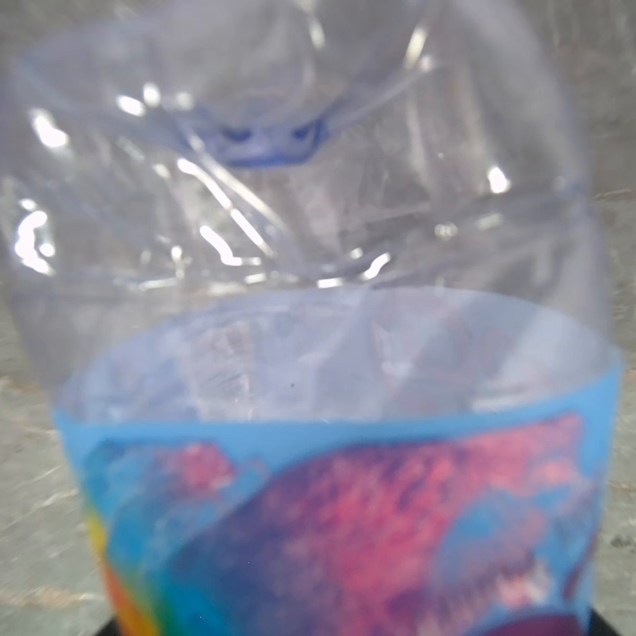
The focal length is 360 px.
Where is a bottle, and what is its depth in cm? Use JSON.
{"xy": [285, 188], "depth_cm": 12.0}
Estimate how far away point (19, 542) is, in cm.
17.0
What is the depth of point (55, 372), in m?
0.150
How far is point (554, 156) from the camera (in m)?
0.115
